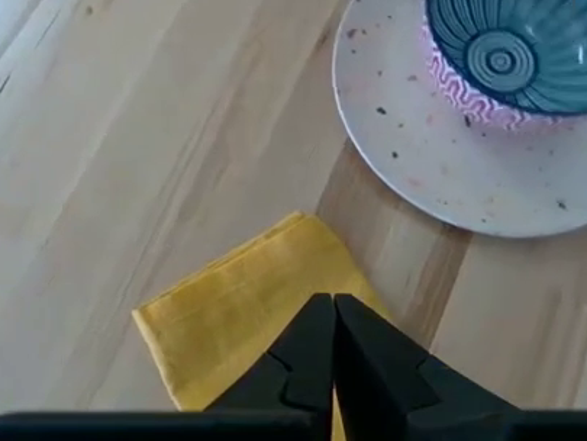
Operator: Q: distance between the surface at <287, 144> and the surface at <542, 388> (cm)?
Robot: ~19.6 cm
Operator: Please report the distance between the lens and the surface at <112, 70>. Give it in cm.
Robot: ~29.9 cm
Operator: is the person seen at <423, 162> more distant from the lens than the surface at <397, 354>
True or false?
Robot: I don't see any person in this image.
